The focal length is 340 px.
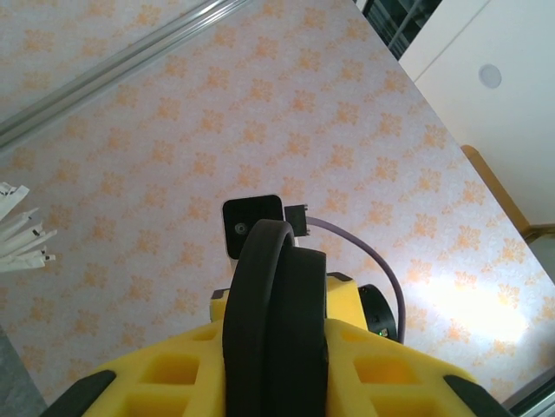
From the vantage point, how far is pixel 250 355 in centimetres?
6.9

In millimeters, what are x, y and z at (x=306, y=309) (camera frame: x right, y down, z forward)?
(8, 23, 79)

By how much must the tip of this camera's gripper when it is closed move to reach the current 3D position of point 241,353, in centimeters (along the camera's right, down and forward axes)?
(-0.8, -0.5, -2.4)

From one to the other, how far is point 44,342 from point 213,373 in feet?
2.573

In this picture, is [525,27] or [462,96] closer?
[525,27]

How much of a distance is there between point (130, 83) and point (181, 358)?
768 millimetres

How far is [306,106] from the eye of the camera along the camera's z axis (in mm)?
721

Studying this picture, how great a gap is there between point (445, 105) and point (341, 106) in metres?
2.026

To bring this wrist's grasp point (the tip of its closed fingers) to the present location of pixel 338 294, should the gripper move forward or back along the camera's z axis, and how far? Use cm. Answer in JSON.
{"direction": "forward", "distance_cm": 6.0}

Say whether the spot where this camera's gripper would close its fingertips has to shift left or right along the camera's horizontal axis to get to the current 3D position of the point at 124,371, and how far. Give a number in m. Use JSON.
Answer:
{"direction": "left", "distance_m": 0.029}

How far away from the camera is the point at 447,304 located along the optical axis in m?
0.687

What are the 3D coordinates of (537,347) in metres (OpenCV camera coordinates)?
(0.531, 0.278, 0.680)

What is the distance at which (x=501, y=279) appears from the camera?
689 mm

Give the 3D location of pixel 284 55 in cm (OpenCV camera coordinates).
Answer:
(2.5, -33.1, 73.0)

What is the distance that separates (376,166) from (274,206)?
1.747 feet

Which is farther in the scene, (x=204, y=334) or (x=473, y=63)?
(x=473, y=63)

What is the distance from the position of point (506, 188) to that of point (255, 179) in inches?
85.05

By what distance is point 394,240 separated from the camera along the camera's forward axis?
0.697 meters

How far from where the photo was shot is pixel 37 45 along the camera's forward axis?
57.2 centimetres

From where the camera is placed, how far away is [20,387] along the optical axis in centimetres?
57.2

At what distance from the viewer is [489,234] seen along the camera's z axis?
0.696 metres

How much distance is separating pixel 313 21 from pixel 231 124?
290 mm

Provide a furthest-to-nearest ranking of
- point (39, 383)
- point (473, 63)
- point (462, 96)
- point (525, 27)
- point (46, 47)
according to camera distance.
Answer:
1. point (462, 96)
2. point (473, 63)
3. point (525, 27)
4. point (39, 383)
5. point (46, 47)

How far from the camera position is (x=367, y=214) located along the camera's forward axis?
702 millimetres

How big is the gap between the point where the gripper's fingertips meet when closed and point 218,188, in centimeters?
62.8

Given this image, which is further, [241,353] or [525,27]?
[525,27]

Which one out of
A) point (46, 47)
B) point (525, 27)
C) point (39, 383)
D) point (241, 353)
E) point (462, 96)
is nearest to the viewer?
point (241, 353)
